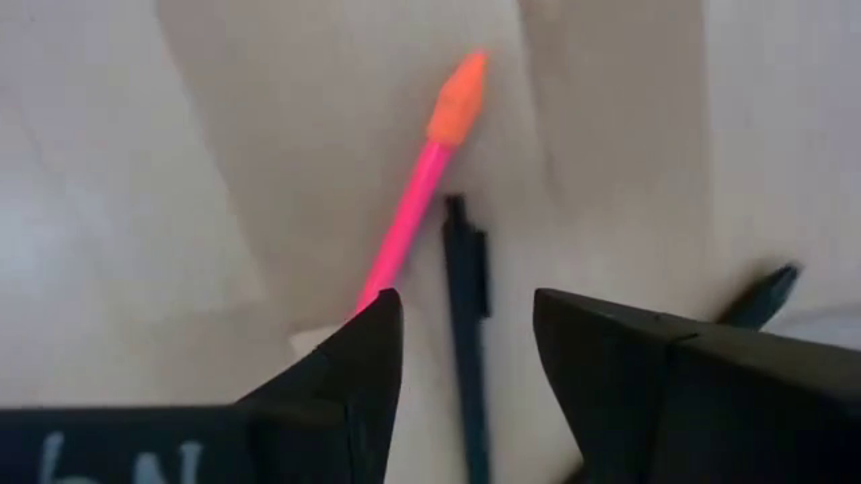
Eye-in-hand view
Which lateral direction should the end effector move to get clear of the pink-red crayon seen at x=410, y=214?
right
Toward the pink-red crayon seen at x=410, y=214 in the image: is the black pen seen at x=467, y=316 moved up or down?
up
